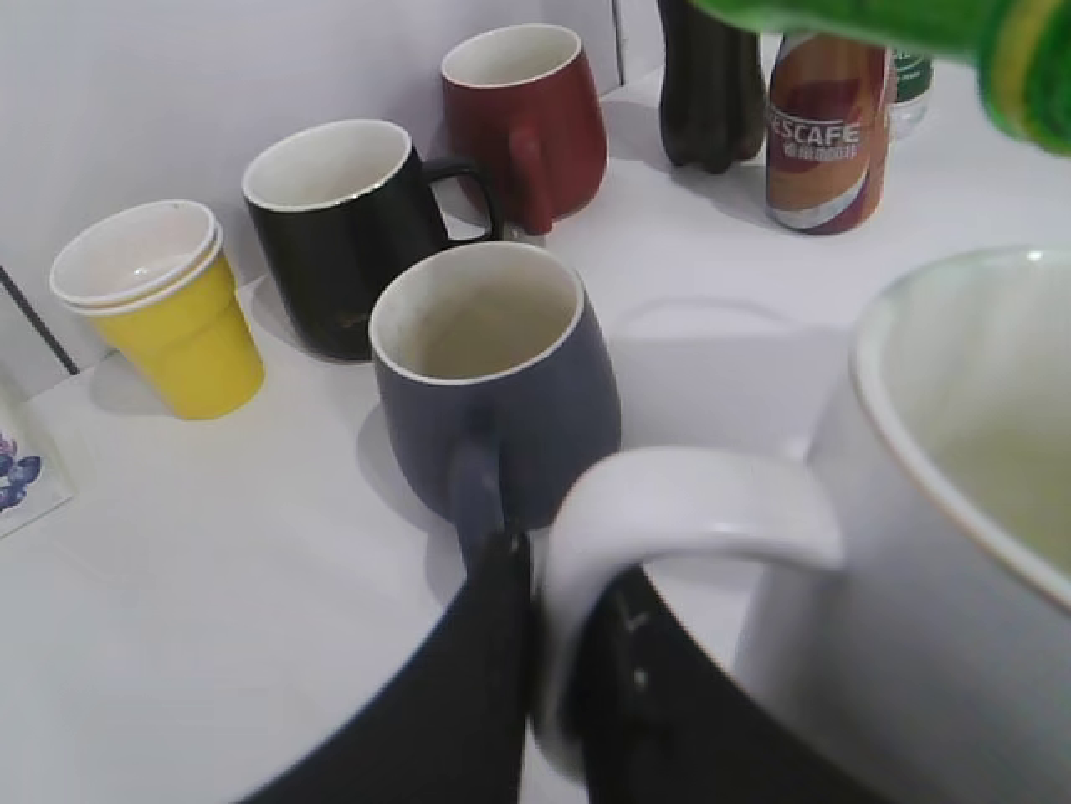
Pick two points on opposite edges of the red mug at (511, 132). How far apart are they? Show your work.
Physical span ≈ 8.6 cm
Edge pixels: (451, 146), (602, 113)
Span in the image = √((602 - 451)² + (146 - 113)²) = 155 px
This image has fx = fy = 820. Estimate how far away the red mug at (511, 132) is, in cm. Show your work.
Depth = focal length × physical span / span in the image = 820 × 8.6 / 155 = 45.5 cm
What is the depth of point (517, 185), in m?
0.445
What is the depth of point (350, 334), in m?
0.398
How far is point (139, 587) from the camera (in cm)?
33.0
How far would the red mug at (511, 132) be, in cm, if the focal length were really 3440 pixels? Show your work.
Depth = focal length × physical span / span in the image = 3440 × 8.6 / 155 = 190.9 cm
